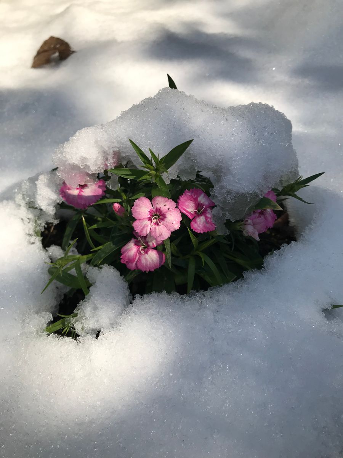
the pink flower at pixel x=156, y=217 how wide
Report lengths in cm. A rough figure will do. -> About 3 cm across.
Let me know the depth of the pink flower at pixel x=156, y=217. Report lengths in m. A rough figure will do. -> Somewhere near 0.35 m.
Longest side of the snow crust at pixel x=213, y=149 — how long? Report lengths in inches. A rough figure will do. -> My estimate is 7 in.
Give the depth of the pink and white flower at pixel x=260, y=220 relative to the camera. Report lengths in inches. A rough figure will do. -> The pink and white flower at pixel x=260, y=220 sits about 14 in away.
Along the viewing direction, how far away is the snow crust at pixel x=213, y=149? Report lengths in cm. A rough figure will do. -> Maybe 37 cm.
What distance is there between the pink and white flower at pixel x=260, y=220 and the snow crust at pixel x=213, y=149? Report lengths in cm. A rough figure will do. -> I get 6 cm.
